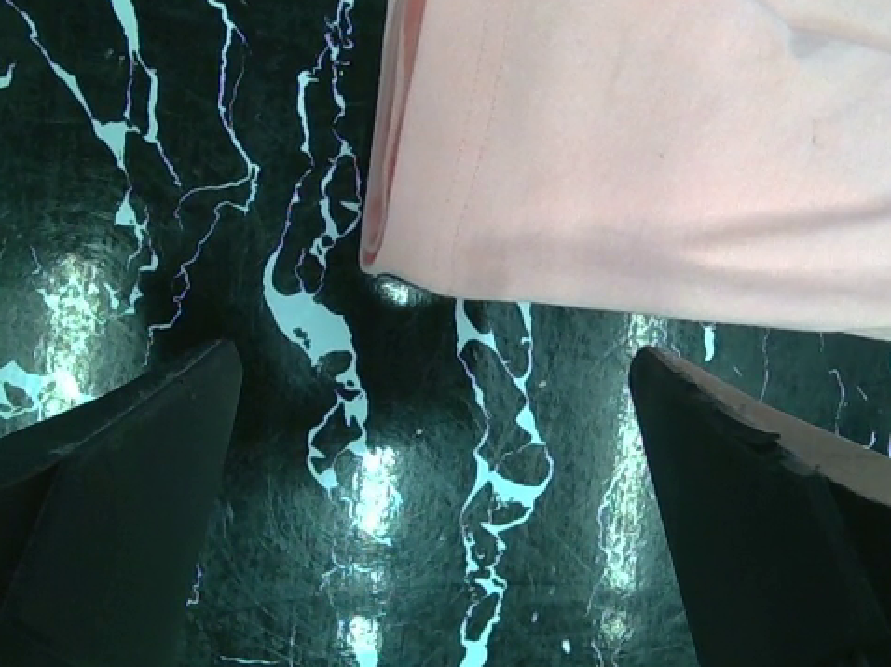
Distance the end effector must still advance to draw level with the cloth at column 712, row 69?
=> 109 millimeters from the fingertips.
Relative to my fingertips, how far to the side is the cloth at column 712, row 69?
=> Just about 83 millimeters to the right.
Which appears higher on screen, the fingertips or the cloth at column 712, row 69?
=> The cloth at column 712, row 69 is higher in the photo.
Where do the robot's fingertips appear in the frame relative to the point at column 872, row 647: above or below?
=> The robot's fingertips appear above the point at column 872, row 647 in the frame.
